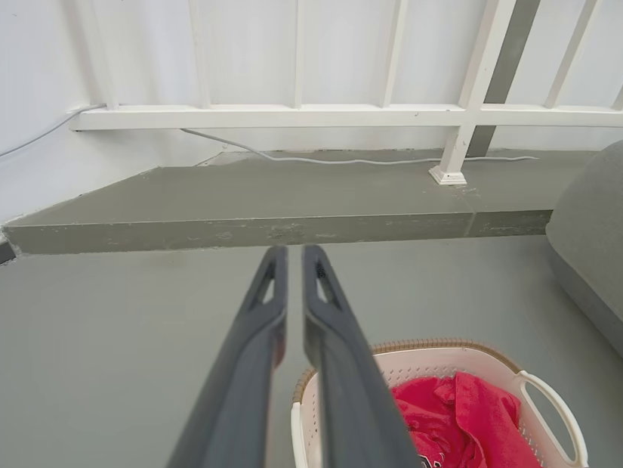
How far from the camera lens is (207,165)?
96.4 cm

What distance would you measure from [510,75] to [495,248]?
489mm

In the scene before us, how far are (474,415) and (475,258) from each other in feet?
1.492

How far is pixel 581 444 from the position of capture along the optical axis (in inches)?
15.07

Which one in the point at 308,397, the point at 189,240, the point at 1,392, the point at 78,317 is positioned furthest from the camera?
the point at 189,240

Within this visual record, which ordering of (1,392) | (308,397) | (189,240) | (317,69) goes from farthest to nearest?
(317,69), (189,240), (1,392), (308,397)

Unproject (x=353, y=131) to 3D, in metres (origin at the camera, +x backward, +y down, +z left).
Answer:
(-1.085, -0.296, -0.121)

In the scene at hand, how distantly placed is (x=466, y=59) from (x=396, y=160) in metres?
0.324

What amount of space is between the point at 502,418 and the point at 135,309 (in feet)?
1.937

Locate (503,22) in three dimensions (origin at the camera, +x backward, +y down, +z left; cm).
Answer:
(-74.8, -41.8, -37.8)

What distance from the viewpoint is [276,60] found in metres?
0.949

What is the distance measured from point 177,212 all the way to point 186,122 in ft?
0.619

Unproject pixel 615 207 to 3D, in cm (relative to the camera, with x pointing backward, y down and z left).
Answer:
(-59.1, -4.1, -46.5)

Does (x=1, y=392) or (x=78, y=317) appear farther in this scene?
(x=78, y=317)

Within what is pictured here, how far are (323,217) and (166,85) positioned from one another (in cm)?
49.0

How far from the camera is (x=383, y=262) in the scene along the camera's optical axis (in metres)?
0.802

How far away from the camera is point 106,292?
683mm

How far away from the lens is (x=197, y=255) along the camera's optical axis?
0.783 m

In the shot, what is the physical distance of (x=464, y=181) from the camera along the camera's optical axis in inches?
37.41

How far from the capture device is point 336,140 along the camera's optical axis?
1092 mm

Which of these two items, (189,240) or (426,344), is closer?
(426,344)

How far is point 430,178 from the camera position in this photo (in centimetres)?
96.6

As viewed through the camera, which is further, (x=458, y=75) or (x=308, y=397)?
(x=458, y=75)
